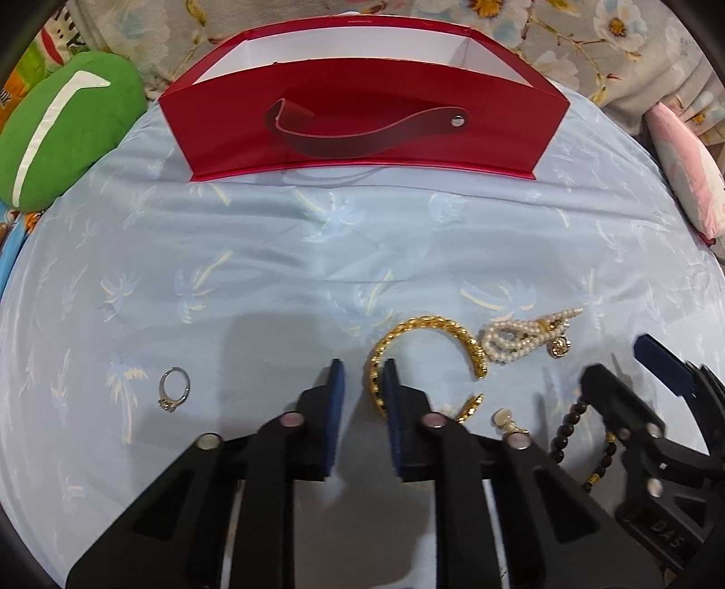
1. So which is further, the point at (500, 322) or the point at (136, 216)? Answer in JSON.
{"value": "point at (136, 216)"}
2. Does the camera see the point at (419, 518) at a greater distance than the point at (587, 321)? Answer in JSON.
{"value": false}
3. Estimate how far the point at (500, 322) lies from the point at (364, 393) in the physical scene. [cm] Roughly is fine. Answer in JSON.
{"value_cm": 8}
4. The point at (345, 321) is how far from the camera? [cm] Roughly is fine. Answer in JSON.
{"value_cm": 14}
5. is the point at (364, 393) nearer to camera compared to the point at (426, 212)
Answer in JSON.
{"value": true}
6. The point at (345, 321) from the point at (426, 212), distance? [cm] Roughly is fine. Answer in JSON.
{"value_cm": 9}
